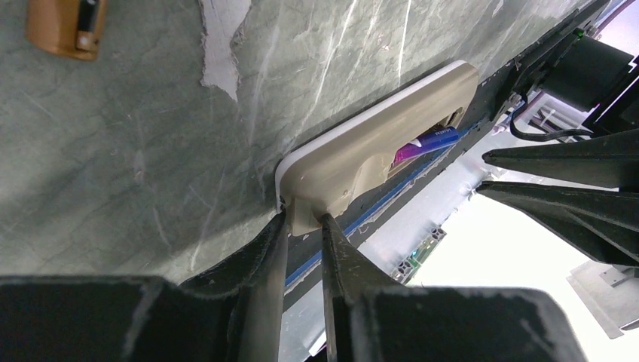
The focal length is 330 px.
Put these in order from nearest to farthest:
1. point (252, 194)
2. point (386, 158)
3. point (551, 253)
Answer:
point (252, 194) → point (386, 158) → point (551, 253)

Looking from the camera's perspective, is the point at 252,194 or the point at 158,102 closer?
the point at 158,102

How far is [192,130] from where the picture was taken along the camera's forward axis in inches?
3.64

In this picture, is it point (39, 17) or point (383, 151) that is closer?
point (39, 17)

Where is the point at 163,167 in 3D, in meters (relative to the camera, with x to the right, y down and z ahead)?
(-0.045, -0.005, 0.094)

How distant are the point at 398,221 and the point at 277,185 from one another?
284 mm

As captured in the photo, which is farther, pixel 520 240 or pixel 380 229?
pixel 520 240

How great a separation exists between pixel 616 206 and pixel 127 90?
181mm

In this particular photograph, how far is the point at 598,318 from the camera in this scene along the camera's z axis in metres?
0.632

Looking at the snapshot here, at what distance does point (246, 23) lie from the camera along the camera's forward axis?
0.271 ft

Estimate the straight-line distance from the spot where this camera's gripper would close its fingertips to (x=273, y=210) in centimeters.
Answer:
1.8

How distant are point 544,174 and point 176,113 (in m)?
0.182

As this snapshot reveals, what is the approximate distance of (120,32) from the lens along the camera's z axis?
2.54 inches

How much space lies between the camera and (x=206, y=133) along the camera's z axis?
9.7 centimetres

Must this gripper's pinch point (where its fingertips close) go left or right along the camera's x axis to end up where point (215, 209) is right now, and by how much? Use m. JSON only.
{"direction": "left", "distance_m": 0.033}

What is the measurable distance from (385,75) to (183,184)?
0.098 m

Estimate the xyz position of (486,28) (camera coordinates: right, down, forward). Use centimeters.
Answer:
(10.0, -9.2, 19.3)

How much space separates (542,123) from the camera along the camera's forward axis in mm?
648

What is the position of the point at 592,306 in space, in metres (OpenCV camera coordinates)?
(0.570, 0.257, 0.669)

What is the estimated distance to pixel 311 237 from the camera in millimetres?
214

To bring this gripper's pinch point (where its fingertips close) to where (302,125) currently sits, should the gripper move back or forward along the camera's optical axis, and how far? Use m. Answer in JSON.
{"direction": "back", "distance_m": 0.021}

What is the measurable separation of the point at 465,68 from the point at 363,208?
12.0cm

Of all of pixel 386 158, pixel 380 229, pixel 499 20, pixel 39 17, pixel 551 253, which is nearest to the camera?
pixel 39 17

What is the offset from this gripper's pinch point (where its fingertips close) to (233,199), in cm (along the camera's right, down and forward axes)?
(-2.8, -1.1, -2.1)

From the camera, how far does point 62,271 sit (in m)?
0.093

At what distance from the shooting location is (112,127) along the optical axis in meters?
0.076

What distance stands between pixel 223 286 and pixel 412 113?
118 millimetres
